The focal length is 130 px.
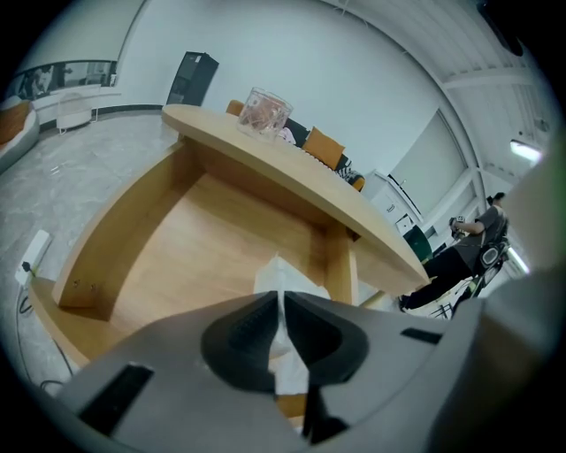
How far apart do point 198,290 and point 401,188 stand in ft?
9.66

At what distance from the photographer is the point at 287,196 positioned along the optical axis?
0.25 metres

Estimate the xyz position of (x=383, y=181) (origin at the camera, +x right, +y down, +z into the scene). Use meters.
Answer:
(1.325, -0.577, 1.443)

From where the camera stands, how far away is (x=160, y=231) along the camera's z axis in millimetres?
147

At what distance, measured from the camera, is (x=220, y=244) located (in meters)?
0.18

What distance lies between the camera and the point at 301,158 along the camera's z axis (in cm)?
32.3

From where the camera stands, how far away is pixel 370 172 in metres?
1.73

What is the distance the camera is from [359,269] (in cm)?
27.9

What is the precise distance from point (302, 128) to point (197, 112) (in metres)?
1.78

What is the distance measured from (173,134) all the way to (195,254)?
5.599 feet

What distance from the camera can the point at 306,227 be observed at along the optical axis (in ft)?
0.91

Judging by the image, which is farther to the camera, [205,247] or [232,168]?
[232,168]

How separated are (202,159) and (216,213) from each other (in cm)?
10.5

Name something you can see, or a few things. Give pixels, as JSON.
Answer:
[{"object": "tissue", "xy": [287, 276]}]

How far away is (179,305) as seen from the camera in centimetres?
11.6

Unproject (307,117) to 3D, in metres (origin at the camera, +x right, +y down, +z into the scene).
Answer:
(0.347, -1.465, 1.483)

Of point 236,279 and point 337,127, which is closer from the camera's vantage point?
point 236,279

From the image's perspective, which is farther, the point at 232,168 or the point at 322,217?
the point at 322,217
